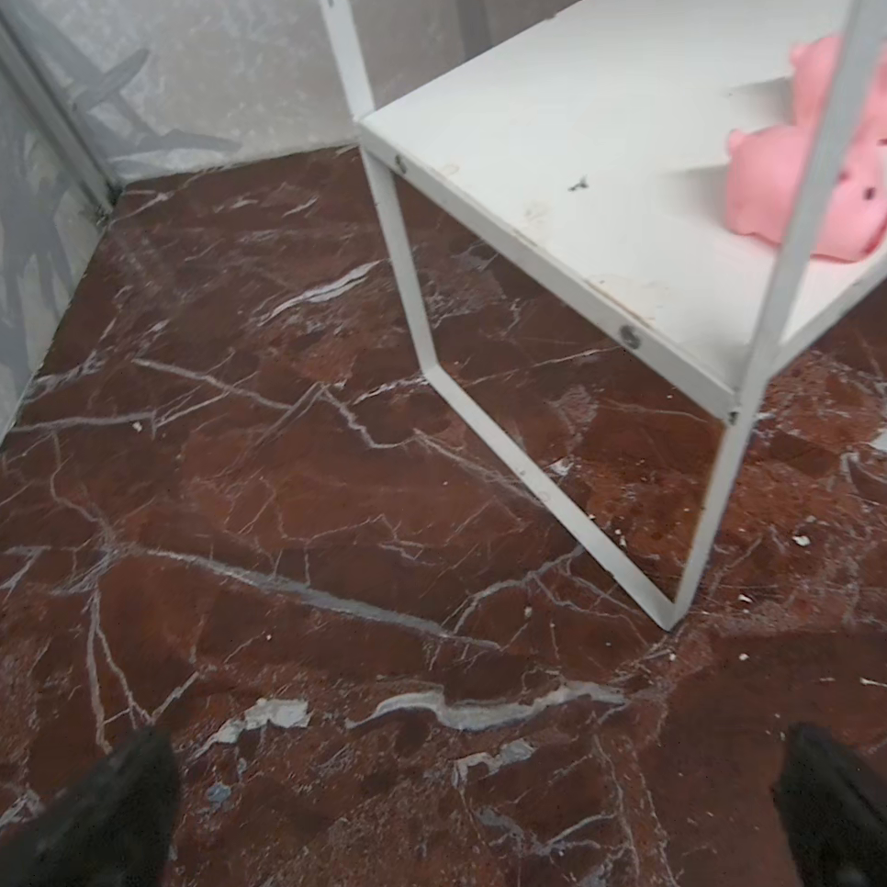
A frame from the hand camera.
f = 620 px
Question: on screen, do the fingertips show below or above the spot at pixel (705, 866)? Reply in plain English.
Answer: In the frame, the fingertips are above the spot at pixel (705, 866).

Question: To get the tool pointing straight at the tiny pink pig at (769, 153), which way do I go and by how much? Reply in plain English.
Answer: 3.4 in to the right and 2.7 in up.

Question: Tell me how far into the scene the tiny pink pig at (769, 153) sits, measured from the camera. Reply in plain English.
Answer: The depth is 6.9 in.

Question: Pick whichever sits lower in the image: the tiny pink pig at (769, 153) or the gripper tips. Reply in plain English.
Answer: In the image, the gripper tips appear lower than the tiny pink pig at (769, 153).

